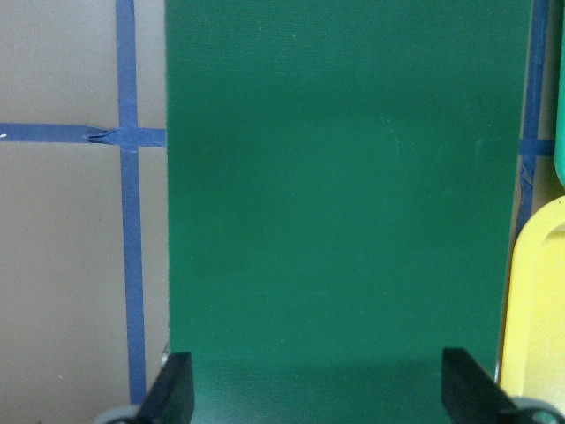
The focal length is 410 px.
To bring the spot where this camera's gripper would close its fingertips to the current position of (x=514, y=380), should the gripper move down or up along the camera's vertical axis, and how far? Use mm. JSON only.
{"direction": "down", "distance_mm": 39}

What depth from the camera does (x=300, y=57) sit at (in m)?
0.166

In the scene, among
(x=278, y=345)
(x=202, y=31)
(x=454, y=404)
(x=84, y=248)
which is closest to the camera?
(x=454, y=404)

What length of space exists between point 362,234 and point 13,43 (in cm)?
20.9

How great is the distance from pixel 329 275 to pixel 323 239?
0.016 metres

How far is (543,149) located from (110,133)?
25.1 cm

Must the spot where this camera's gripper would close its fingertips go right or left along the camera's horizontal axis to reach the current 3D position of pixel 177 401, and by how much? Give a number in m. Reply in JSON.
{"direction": "left", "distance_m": 0.045}

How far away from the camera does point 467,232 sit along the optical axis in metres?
0.180

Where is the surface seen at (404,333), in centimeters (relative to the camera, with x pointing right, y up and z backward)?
(5.4, -5.5, -18.5)

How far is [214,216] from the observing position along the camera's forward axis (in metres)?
0.171

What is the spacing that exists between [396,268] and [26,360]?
8.70 inches

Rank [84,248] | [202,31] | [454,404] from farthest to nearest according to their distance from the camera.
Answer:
[84,248] > [202,31] > [454,404]

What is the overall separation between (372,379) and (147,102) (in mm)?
183

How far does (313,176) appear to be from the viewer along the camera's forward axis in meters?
0.172

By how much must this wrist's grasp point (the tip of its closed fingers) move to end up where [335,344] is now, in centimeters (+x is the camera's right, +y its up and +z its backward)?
(1.1, -0.2, -2.3)

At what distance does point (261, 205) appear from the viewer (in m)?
0.172

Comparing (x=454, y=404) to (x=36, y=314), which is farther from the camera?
(x=36, y=314)

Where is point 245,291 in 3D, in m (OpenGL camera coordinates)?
(-0.017, -0.034, -0.177)

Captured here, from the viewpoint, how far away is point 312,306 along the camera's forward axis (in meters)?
0.180

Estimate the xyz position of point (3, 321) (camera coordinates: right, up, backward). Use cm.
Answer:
(-16.4, -6.4, -23.8)

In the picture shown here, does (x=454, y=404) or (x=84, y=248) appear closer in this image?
(x=454, y=404)

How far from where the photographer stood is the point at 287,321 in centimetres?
18.0

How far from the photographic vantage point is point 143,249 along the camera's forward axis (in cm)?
23.7

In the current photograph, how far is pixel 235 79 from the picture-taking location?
0.539 feet

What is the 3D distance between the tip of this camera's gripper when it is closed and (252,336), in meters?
0.032

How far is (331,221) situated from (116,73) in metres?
0.145

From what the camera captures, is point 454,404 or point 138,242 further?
point 138,242
